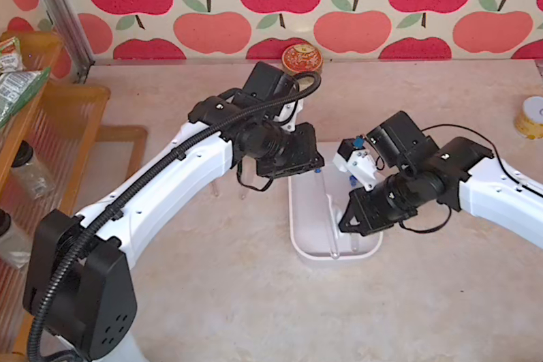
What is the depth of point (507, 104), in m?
1.15
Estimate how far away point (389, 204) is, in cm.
70.4
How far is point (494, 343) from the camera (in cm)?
82.4
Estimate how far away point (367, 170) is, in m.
0.77
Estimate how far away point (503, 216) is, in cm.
55.0
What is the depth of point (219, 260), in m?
0.92
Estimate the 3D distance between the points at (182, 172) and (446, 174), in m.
0.30
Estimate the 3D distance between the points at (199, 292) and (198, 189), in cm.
40.0
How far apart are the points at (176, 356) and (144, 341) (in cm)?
5.8
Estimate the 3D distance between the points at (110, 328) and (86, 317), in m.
0.03
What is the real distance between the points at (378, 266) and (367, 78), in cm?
46.8
